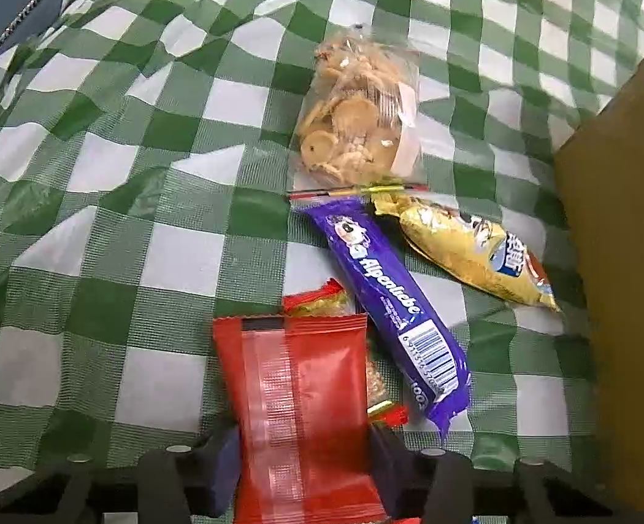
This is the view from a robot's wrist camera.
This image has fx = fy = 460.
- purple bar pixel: x=395, y=309
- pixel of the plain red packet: x=303, y=419
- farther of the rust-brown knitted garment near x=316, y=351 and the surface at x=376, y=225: rust-brown knitted garment not found
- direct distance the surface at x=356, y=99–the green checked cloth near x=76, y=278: 15.3 cm
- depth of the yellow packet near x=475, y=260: 22.1 cm
